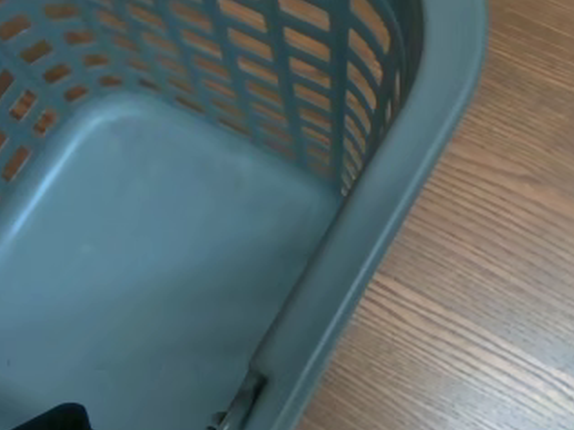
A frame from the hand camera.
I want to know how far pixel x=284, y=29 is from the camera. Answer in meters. Approximately 0.274 meters.
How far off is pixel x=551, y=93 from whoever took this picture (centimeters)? Approximately 44.2 centimeters.
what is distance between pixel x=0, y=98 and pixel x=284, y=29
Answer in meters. I get 0.217 meters.
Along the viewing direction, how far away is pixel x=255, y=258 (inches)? 17.0 inches or so.
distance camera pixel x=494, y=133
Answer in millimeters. It's roughly 440 millimeters from the lens.
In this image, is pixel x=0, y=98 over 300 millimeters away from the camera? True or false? True.
